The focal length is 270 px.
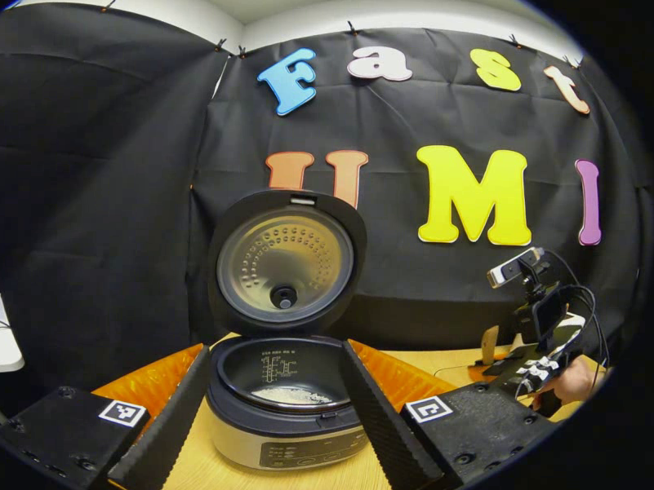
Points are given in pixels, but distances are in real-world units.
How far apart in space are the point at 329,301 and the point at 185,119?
0.871 metres

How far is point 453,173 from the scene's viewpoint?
602 millimetres

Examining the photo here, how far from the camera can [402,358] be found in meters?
0.579

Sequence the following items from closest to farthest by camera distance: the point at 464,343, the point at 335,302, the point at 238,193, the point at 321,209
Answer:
1. the point at 321,209
2. the point at 335,302
3. the point at 464,343
4. the point at 238,193

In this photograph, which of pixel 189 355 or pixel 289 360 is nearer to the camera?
pixel 189 355

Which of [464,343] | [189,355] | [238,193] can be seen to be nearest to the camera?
[189,355]

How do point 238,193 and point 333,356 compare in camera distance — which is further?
point 238,193

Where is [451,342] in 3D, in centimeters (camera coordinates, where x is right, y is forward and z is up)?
(35.9, 61.7, -30.0)

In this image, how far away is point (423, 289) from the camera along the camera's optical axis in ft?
2.029

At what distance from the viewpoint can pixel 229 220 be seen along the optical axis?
293mm

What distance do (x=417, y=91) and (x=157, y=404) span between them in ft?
2.966

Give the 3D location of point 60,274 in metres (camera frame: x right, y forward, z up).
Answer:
(-0.720, 0.424, -0.104)

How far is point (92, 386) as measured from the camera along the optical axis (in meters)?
0.447

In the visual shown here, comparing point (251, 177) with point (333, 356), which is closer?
point (333, 356)

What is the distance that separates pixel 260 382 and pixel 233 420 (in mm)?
195

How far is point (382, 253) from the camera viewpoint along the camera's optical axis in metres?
0.656

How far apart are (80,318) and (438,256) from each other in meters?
1.018

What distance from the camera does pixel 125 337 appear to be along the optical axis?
58.1 cm

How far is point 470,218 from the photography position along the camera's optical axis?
0.589 m

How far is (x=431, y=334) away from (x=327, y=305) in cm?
40.3

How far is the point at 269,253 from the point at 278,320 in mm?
125

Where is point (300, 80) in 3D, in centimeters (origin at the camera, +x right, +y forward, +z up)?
(-6.3, 76.6, 68.2)

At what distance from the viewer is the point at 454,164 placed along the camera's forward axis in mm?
600
